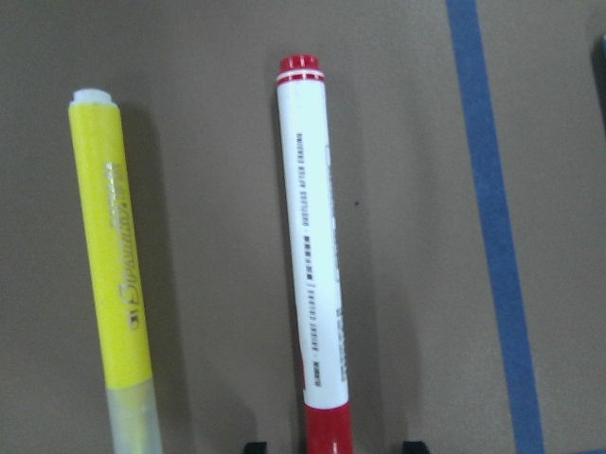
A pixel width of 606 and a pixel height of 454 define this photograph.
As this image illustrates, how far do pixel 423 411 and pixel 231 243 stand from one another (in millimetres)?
90

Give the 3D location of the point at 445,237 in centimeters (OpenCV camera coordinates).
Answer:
(5.0, 0.3, 15.3)

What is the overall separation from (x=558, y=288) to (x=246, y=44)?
13.8cm

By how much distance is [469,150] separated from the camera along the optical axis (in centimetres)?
15.2

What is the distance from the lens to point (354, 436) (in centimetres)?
15.6

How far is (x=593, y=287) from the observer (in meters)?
0.152

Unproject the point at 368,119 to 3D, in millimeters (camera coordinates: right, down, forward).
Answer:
(23, -38, 153)

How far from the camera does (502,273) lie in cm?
15.3

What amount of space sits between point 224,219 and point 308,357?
0.055m

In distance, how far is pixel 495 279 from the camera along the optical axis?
0.153m

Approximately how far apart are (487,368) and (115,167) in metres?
0.144

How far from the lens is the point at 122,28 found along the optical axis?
0.504 ft

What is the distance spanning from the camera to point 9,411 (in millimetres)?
159

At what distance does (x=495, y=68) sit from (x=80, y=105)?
139mm

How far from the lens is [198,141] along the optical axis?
15.4 cm

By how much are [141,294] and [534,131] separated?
147 millimetres

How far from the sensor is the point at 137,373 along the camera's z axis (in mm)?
146

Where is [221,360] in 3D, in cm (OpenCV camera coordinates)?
(-2.9, 4.7, 15.6)
